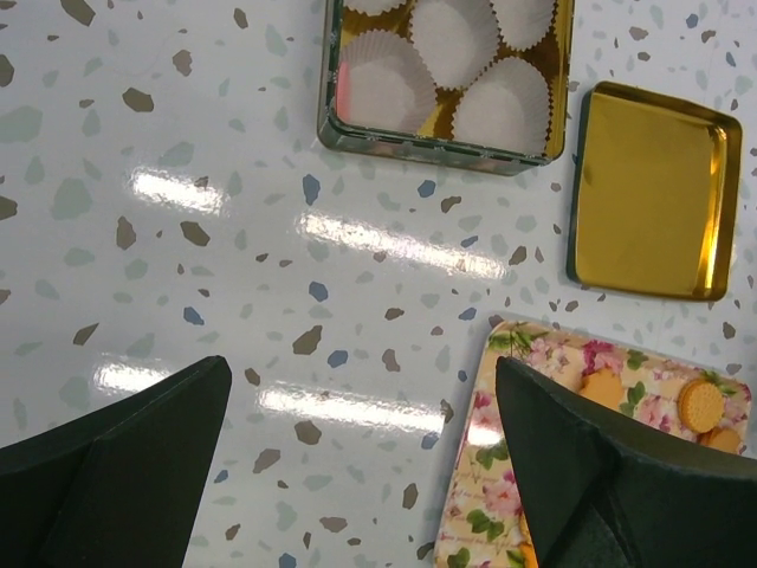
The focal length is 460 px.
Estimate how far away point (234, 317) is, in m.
0.318
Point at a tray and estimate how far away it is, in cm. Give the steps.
Pixel: (660, 160)
Opposite edges: (644, 293), (667, 98)
Size in pixels = √((667 − 644)² + (293 − 98)²) = 196 px
True size ≈ 17.7 cm
Distance from the camera = focal length × true size ÷ size in pixels = 460 × 17.7 ÷ 196 = 41.5 cm
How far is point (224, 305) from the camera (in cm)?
31.6
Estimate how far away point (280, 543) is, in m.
0.331
